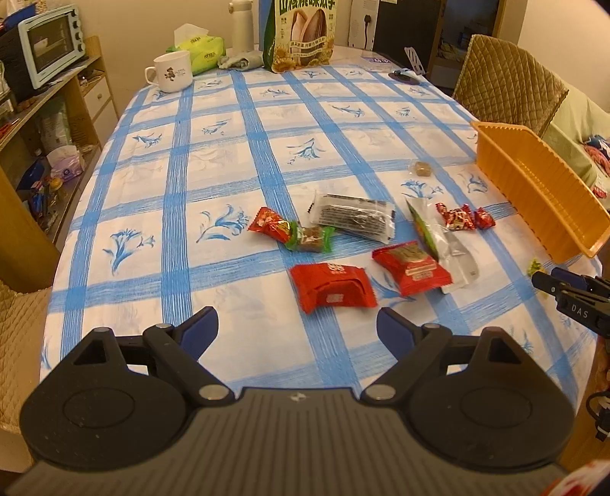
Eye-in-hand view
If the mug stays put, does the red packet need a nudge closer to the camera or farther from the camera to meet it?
farther
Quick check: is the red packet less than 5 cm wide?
yes
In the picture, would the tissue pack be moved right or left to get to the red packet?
right
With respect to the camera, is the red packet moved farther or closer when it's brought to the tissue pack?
farther
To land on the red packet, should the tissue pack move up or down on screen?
down
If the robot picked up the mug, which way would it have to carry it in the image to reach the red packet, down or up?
down
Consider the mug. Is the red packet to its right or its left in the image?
right
